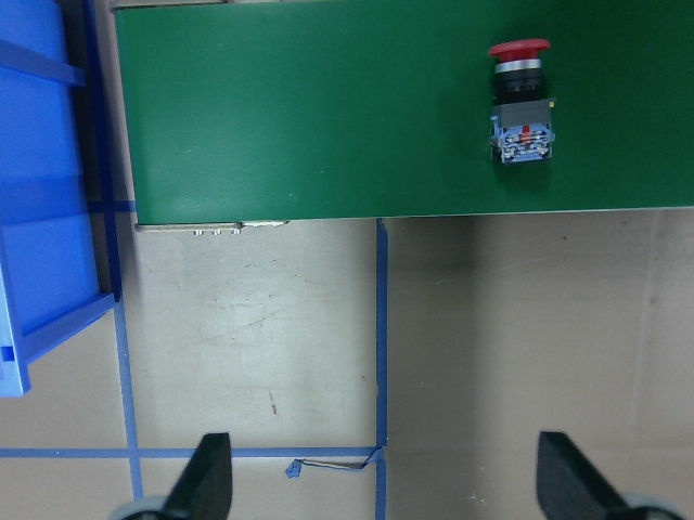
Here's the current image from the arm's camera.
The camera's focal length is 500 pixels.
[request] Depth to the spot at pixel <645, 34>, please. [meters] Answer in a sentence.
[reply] In camera coordinates, the spot at pixel <645, 34> has a depth of 0.347m.
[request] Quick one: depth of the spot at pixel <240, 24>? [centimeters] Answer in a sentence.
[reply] Seen from the camera, the spot at pixel <240, 24> lies at a depth of 34.6cm.
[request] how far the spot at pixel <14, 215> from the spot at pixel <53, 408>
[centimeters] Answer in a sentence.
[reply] Measured point to point, the spot at pixel <14, 215> and the spot at pixel <53, 408> are 22.7cm apart.
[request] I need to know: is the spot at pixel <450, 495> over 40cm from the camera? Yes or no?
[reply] Yes.
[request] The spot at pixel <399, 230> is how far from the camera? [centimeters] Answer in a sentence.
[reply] The spot at pixel <399, 230> lies at roughly 44.2cm from the camera.
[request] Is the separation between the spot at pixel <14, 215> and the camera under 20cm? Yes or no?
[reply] No.
